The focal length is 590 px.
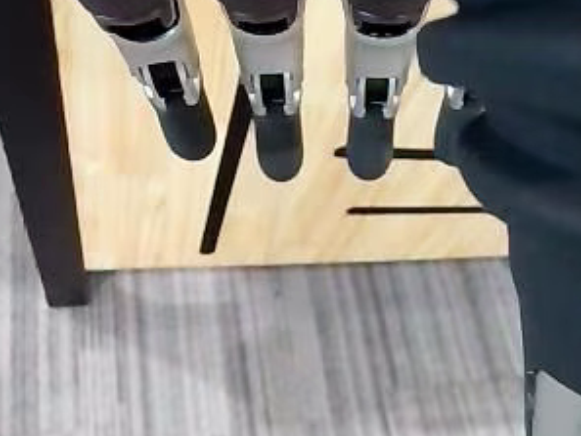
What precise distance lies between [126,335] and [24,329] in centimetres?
10.9

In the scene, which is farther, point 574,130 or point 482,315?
point 482,315

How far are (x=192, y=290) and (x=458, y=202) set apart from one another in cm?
35.2

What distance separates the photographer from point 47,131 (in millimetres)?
485

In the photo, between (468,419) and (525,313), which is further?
(468,419)

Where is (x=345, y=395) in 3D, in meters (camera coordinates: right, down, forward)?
(0.068, 0.223, 0.716)

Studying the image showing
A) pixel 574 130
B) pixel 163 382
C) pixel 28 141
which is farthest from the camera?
pixel 163 382

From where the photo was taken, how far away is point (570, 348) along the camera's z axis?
2.87 inches

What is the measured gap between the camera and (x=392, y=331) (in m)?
0.78

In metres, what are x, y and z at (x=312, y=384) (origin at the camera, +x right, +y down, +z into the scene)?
(0.026, 0.208, 0.718)

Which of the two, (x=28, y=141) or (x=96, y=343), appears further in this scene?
(x=96, y=343)

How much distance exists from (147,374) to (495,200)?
2.198 feet

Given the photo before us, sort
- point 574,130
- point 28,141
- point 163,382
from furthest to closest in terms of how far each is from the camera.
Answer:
point 163,382 → point 28,141 → point 574,130

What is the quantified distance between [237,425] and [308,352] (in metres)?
0.13

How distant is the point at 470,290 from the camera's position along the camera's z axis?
0.84m

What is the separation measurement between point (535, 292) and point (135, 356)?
674 millimetres

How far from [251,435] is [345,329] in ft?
0.61

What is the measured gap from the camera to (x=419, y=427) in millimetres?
712

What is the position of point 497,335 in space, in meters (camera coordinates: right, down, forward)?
(0.296, 0.166, 0.808)

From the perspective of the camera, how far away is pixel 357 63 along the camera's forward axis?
15.8 cm

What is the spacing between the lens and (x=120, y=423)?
2.136 ft

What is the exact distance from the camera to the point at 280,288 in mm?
782

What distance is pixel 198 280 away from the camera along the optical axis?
765 millimetres
